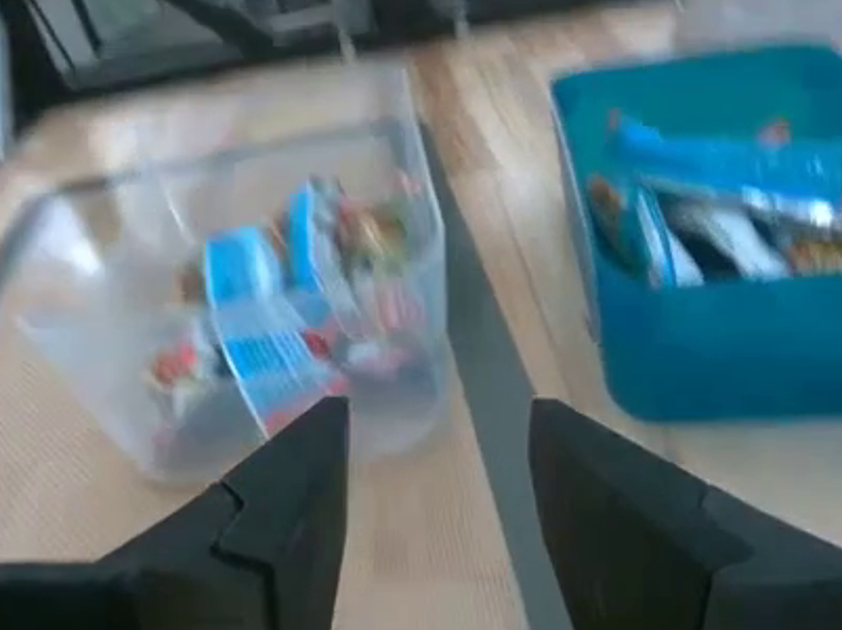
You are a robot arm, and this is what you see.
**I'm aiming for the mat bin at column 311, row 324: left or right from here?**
left

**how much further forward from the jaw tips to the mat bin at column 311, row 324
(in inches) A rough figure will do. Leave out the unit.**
4

